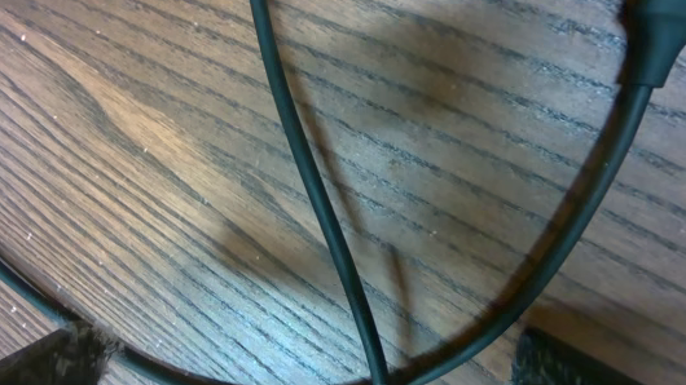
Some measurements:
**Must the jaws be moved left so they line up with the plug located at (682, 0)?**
No.

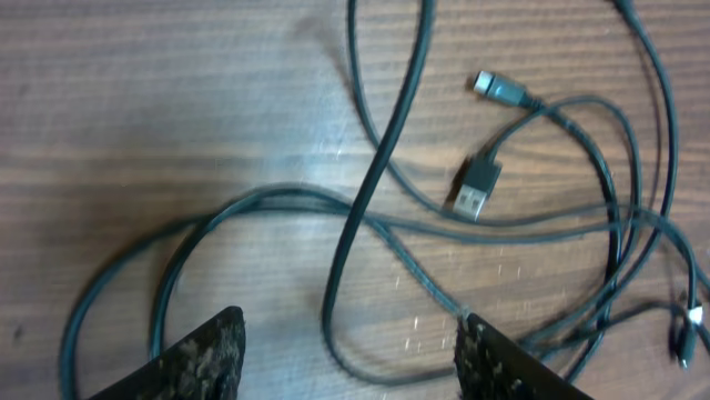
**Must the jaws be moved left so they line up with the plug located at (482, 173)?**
No.

